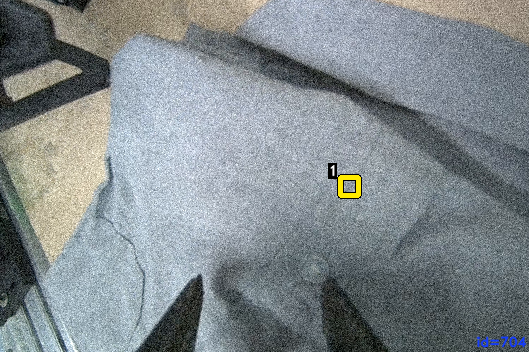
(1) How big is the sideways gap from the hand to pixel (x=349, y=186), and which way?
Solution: right 1.4 inches
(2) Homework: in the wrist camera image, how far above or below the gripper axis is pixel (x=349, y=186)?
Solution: up 1.5 inches
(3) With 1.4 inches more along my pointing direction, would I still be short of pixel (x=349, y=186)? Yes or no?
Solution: no
